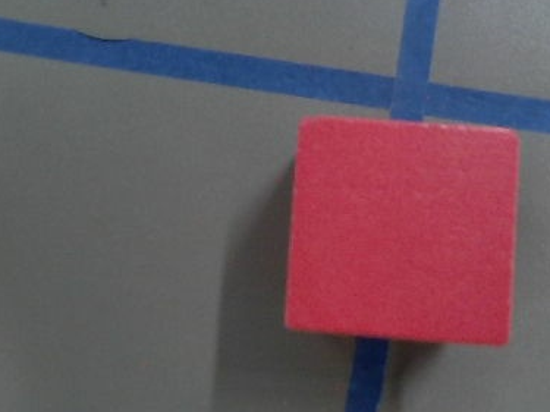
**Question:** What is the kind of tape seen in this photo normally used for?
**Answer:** It is normally used for masking edges when painting or for marking out lines.

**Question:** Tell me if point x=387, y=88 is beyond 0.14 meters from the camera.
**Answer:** Yes.

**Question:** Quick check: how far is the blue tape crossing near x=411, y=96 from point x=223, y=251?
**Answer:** 0.073 meters.

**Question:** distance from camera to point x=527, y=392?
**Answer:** 0.197 meters.

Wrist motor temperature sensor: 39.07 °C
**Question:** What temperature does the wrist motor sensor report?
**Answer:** 39.07 °C

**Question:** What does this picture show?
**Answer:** A red, square-faced block sits on a grey surface marked with crossing strips of blue tape.

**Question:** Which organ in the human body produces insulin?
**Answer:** The pancreas

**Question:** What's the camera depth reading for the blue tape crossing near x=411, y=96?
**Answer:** 0.202 meters.

